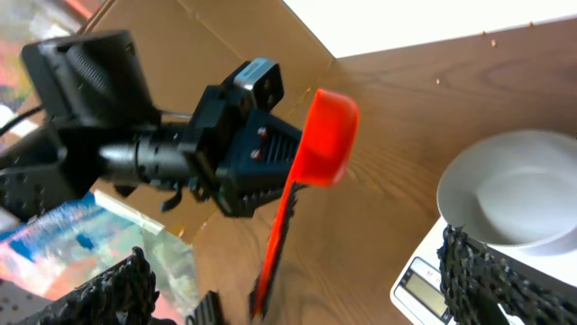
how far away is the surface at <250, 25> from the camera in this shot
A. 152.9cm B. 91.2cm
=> B.
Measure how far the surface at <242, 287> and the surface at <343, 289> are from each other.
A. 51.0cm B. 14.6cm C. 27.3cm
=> C.
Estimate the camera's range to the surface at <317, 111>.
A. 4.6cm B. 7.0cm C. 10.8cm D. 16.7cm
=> D.
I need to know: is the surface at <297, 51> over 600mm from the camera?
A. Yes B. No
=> A.
